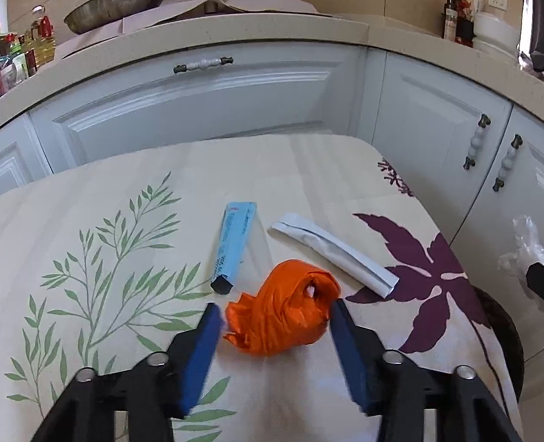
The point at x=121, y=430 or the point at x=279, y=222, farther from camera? That's the point at x=279, y=222.
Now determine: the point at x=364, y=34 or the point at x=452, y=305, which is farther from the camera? I think the point at x=364, y=34.
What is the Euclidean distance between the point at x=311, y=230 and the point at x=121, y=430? Estimated: 17.1 centimetres.
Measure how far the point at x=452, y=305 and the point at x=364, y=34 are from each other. That's roughly 63.2 centimetres.
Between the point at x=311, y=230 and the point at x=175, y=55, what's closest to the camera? The point at x=311, y=230 is the nearer one.
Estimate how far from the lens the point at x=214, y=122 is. Around 53.6 centimetres.
